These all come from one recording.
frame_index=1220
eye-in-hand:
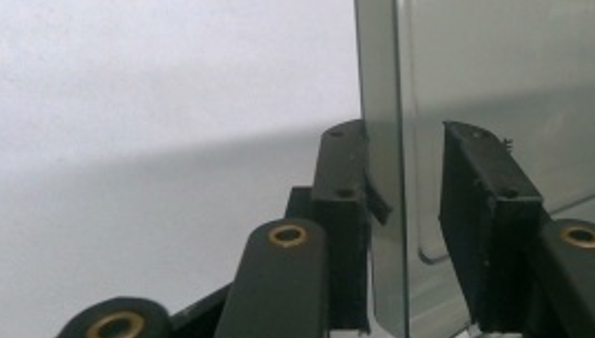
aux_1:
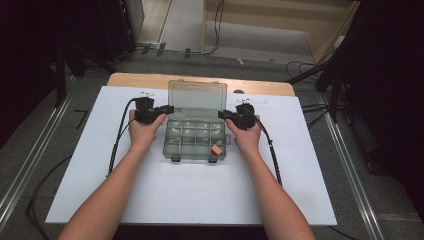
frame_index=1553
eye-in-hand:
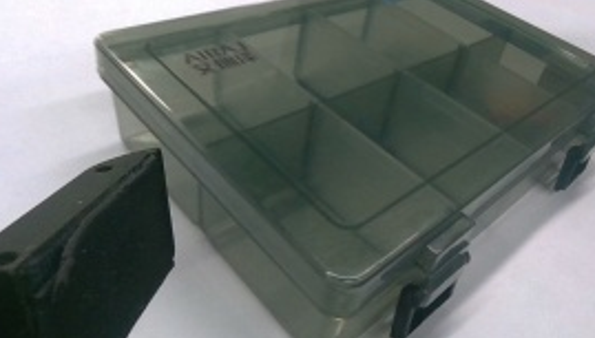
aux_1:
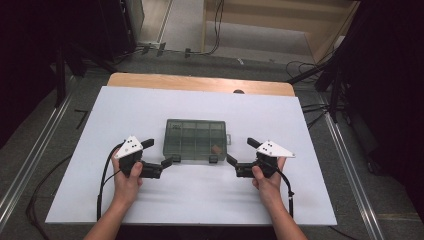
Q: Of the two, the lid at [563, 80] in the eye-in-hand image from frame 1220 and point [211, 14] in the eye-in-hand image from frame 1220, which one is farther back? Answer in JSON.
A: {"value": "point [211, 14] in the eye-in-hand image from frame 1220"}
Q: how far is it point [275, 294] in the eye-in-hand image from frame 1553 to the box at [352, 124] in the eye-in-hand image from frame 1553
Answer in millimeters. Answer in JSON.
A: {"value_mm": 63}
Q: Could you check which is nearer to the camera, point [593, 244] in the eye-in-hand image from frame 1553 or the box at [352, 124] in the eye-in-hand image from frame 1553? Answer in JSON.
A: {"value": "box at [352, 124] in the eye-in-hand image from frame 1553"}
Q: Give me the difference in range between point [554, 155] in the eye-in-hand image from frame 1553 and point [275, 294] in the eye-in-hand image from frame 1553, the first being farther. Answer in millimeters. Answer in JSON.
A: {"value_mm": 40}
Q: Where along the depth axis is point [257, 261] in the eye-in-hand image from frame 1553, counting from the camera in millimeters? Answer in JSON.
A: {"value_mm": 148}
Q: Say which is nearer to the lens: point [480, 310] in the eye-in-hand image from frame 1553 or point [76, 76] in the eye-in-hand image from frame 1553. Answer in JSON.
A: {"value": "point [480, 310] in the eye-in-hand image from frame 1553"}
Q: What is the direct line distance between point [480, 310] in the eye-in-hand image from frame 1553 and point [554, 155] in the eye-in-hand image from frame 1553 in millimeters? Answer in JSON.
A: {"value_mm": 73}
